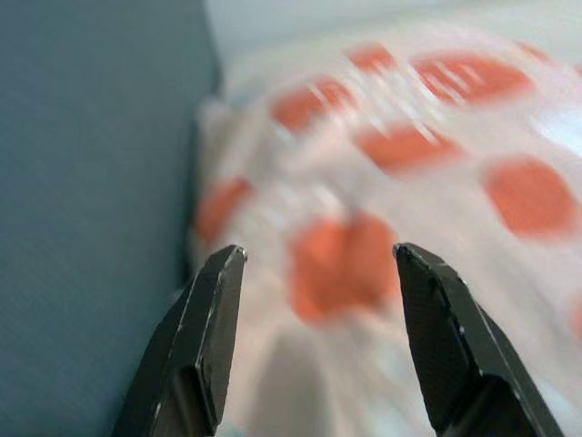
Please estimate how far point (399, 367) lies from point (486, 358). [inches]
The real-world distance between point (399, 367) and point (486, 358) is approximately 2.6in.
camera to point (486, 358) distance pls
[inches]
The range from the camera to point (486, 358) is 2.7in.
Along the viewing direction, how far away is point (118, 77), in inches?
Point (118, 77) appears at a camera distance of 8.8in.
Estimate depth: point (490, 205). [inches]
Point (490, 205) has a depth from the camera of 6.6in.
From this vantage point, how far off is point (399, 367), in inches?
The depth of point (399, 367) is 5.1in.
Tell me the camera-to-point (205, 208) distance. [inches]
Seen from the camera, point (205, 208) lies at a depth of 10.1in.
